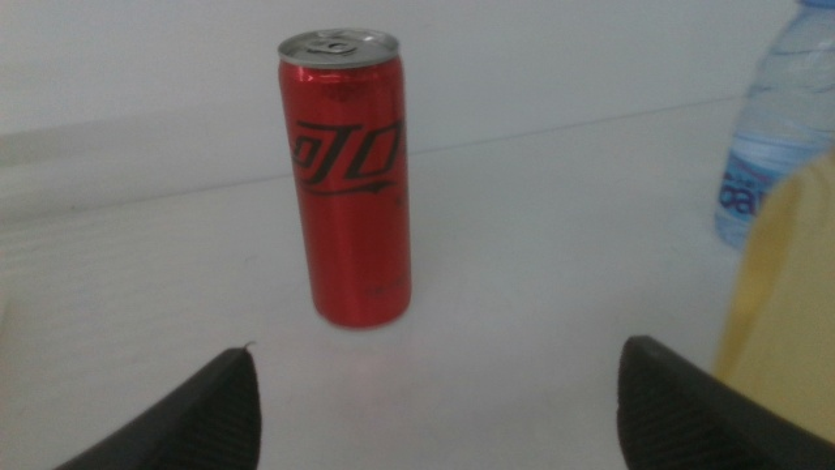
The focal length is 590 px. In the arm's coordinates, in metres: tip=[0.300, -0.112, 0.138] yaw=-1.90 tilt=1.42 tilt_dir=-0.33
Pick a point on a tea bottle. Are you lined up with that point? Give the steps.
Tea bottle: at (783, 313)
Spot straight below the gripper: below the picture
Offset right in the picture ≈ 0.111 m
Offset up in the picture ≈ 0.060 m
Picture right, in the arm's axes = (cos(yaw), sin(yaw)) = (cos(-1.90), sin(-1.90)) = (-0.323, -0.946)
Picture up, in the arm's axes = (-sin(yaw), cos(yaw)) = (0.946, -0.323)
Move = offset right × picture right + offset up × picture up = 0.111 × (-0.323, -0.946) + 0.060 × (0.946, -0.323) = (0.021, -0.124) m
New position = tip + move = (0.300, -0.112) + (0.021, -0.124) = (0.321, -0.236) m
Distance to move = √(0.021² + (-0.124)²) = 0.126 m
Lined up (within 0.02 m)? 0.126 ≥ 0.02, so no
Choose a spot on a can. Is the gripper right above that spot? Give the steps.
Can: at (347, 176)
Spot straight below the gripper: below the picture
Offset right in the picture ≈ -0.036 m
Offset up in the picture ≈ 0.154 m
Picture right, in the arm's axes = (cos(yaw), sin(yaw)) = (cos(-1.90), sin(-1.90)) = (-0.323, -0.946)
Picture up, in the arm's axes = (-sin(yaw), cos(yaw)) = (0.946, -0.323)
Move = offset right × picture right + offset up × picture up = -0.036 × (-0.323, -0.946) + 0.154 × (0.946, -0.323) = (0.157, -0.016) m
New position = tip + move = (0.300, -0.112) + (0.157, -0.016) = (0.457, -0.128) m
Distance to move = √(0.157² + (-0.016)²) = 0.158 m
Lined up (within 0.02 m)? 0.158 ≥ 0.02, so no
